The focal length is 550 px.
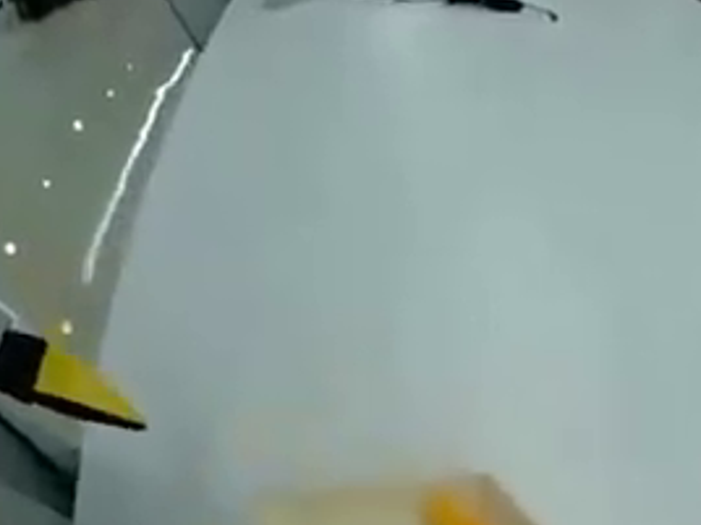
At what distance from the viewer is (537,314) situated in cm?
39.5

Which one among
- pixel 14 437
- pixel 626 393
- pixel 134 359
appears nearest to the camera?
pixel 14 437

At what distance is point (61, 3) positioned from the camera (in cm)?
513.7

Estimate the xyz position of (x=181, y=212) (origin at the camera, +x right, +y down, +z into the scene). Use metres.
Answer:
(-0.162, -0.053, 0.516)

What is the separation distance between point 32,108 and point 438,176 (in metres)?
4.077

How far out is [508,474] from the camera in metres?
0.304

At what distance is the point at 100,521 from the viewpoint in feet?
0.989

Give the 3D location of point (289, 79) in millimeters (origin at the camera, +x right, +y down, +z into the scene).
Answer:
(-88, -247, 715)

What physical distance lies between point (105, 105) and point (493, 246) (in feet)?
11.579

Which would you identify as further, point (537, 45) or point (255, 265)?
point (537, 45)

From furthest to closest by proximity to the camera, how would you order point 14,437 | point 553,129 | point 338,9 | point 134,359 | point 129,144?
point 129,144 → point 338,9 → point 553,129 → point 134,359 → point 14,437

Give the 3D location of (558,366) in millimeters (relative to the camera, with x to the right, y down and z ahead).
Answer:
(143, 70, 358)

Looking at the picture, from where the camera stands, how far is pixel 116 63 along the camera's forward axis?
3874mm

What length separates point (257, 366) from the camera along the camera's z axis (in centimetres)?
37.8

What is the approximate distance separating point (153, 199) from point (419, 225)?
0.270 metres

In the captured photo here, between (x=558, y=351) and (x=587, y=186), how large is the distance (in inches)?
8.64

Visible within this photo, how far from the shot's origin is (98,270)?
217.1 cm

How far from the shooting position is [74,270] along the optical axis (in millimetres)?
2191

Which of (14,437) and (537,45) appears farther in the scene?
(537,45)

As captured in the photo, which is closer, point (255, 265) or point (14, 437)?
point (14, 437)

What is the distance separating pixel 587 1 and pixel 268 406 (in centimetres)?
110.4

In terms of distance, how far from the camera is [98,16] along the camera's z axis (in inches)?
194.02

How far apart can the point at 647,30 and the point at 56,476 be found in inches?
45.35
